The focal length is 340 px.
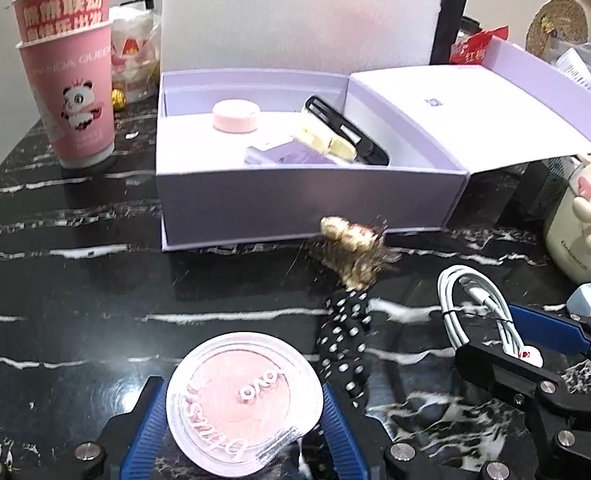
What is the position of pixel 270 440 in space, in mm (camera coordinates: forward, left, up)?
(99, 7, -66)

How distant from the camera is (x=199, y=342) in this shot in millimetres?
165

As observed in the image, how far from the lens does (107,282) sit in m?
0.183

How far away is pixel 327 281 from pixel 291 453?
0.352 ft

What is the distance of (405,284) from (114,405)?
19.0 cm

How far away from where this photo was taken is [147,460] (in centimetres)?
7.5

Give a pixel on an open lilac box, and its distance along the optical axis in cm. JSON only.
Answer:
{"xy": [298, 182], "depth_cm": 20.2}

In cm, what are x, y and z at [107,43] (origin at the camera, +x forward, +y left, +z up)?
(22.2, 14.5, 17.4)

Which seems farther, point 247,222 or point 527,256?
point 527,256

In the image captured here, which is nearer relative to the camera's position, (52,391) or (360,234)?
(52,391)

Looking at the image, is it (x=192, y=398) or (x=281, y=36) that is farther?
(x=281, y=36)

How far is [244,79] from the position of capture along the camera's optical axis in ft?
1.163

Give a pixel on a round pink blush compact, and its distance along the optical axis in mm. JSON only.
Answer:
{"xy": [244, 410], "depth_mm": 104}

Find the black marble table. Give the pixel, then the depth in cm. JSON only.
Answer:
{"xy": [48, 311], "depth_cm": 15.9}

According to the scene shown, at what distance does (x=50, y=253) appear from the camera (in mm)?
191

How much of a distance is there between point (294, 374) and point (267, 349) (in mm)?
14

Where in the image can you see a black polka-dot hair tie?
(345, 350)

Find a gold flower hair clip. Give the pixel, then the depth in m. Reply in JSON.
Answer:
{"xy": [354, 248], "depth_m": 0.185}

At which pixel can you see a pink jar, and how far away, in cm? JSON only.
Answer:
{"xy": [236, 115], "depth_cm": 32.3}

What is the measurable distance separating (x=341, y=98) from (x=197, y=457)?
409 millimetres

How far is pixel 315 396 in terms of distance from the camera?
4.41 inches

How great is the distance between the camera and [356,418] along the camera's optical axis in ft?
0.298

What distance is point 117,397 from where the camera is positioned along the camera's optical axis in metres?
0.133
